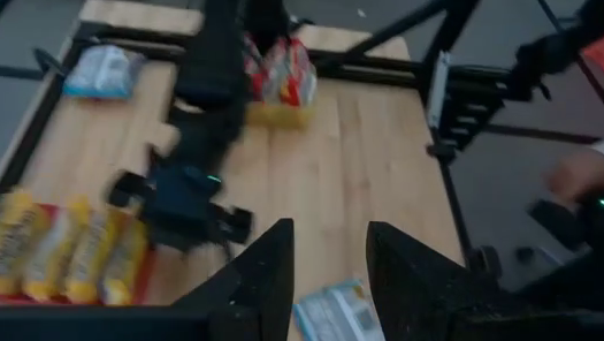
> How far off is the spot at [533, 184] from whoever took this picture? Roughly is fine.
1969mm.
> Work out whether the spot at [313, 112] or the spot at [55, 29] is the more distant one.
The spot at [55, 29].
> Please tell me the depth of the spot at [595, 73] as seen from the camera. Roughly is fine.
2715mm.
